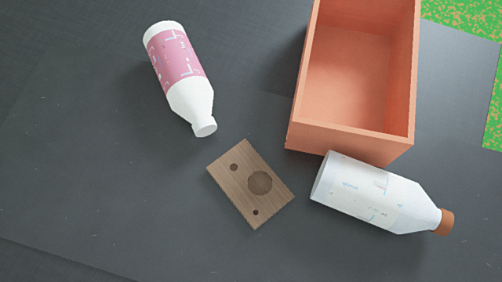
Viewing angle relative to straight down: 21°
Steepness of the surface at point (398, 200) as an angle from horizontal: 10°
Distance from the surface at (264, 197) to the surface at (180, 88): 17.3 centimeters
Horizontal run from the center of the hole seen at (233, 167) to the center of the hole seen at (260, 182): 4.0 centimeters
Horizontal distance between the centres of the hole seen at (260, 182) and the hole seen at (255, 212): 3.8 centimeters
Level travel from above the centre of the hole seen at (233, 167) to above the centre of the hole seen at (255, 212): 6.5 centimeters
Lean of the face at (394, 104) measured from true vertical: 0°
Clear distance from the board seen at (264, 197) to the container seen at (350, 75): 3.5 centimeters
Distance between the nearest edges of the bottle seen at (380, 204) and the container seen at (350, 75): 0.5 centimeters
